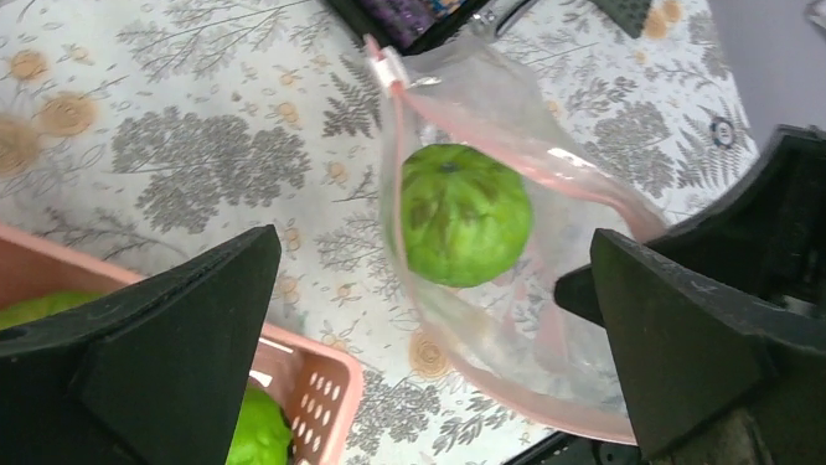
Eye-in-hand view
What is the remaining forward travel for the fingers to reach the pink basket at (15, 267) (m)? 0.079 meters
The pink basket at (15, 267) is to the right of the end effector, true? no
